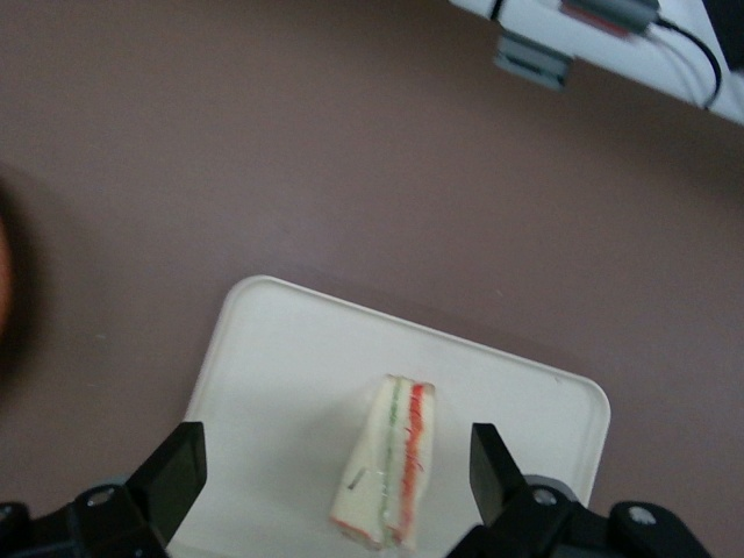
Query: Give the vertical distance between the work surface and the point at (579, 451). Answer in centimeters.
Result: 0 centimetres.
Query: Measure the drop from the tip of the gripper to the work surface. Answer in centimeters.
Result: 25 centimetres.
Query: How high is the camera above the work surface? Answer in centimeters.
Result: 42 centimetres.
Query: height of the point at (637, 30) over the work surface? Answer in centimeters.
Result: 2 centimetres.
